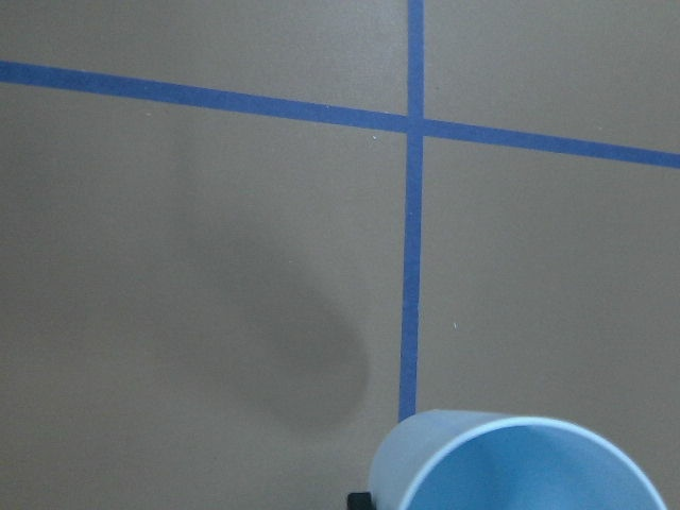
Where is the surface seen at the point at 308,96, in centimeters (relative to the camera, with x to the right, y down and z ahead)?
(-1.7, -8.6, 26.2)

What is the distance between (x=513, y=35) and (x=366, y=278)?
176 mm

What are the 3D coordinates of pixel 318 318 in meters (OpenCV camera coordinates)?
(-0.011, 0.032, 0.258)

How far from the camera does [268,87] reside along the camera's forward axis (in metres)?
0.257

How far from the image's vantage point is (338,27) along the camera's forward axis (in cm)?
26.9

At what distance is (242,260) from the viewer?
249mm

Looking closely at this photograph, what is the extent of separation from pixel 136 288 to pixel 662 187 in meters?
0.329

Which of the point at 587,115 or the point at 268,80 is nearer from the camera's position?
the point at 268,80

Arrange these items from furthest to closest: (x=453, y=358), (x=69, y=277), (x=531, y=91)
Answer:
1. (x=531, y=91)
2. (x=453, y=358)
3. (x=69, y=277)

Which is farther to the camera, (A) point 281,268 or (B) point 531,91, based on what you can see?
(B) point 531,91

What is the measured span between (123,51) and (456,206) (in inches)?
7.51

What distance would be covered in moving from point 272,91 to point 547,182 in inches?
6.78

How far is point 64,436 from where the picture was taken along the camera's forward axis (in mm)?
223

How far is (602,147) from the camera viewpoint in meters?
0.313

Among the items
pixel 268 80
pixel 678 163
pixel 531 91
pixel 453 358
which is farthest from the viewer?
pixel 678 163

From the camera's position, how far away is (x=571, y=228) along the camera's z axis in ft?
0.995

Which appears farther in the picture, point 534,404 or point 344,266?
point 534,404

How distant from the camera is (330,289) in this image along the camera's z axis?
260mm

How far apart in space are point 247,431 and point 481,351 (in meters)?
0.137

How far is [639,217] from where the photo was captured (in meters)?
0.318

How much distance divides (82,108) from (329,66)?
0.412ft

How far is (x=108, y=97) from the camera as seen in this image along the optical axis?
23.5 cm

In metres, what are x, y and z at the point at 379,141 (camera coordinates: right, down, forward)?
(0.022, -0.064, 0.272)
